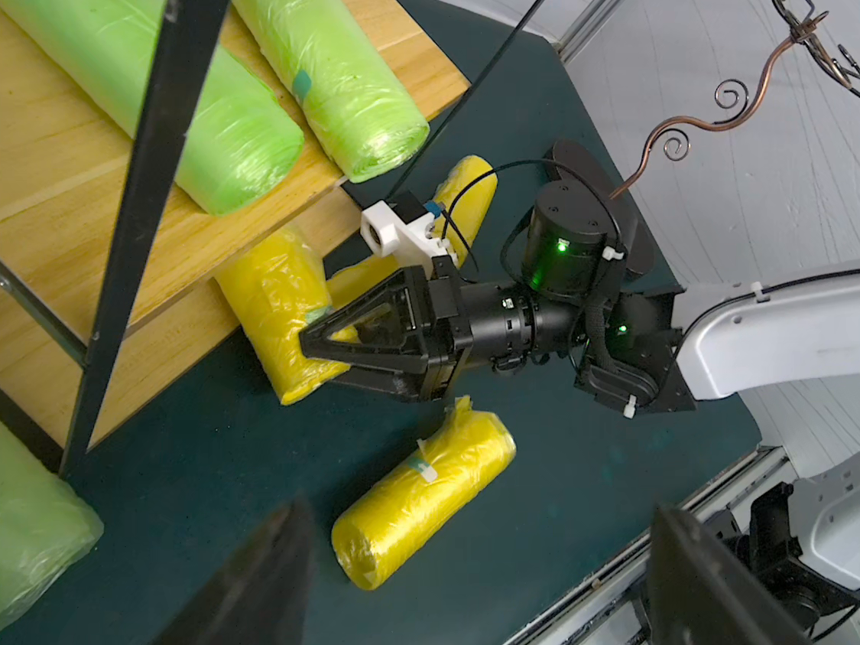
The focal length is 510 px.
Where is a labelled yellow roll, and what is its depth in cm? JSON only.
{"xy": [274, 285], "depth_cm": 34.0}
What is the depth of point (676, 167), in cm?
84.3
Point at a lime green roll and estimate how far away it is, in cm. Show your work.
Position in the image: (371, 129)
Edges: (277, 73), (354, 18)
Size in the image = √((354 − 277)² + (73 − 18)²) = 95 px
Physical size ≈ 4.7 cm
Depth = focal length × physical size / size in the image = 510 × 4.7 / 95 = 25.2 cm
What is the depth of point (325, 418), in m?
0.376
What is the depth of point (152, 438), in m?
0.308
